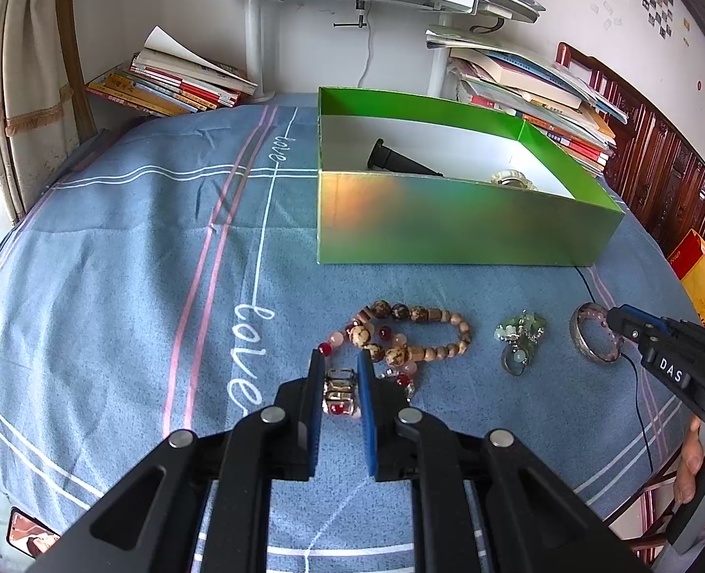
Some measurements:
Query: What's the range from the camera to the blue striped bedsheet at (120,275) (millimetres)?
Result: 187 mm
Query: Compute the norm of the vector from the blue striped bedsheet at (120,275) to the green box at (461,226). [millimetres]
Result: 260 mm
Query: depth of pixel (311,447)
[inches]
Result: 3 in
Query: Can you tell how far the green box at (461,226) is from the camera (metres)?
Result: 0.19 m
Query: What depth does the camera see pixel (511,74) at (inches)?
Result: 12 in
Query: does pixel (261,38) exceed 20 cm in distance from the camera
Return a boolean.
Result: true
